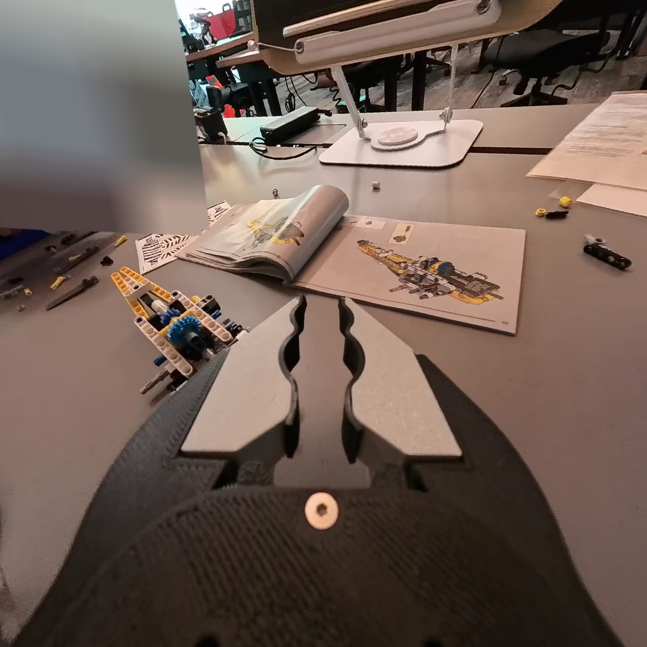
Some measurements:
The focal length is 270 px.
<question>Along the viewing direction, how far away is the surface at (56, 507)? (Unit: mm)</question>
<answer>175 mm.</answer>
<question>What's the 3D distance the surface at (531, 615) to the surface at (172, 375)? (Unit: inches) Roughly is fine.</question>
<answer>Around 8 in, point to point.</answer>
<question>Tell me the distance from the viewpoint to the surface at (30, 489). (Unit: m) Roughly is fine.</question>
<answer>The camera is 0.19 m from the surface at (30, 489).</answer>
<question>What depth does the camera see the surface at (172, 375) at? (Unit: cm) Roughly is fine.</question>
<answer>About 20 cm.</answer>
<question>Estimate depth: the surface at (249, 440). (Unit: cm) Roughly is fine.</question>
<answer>7 cm, roughly.</answer>
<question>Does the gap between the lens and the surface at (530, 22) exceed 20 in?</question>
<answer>No</answer>
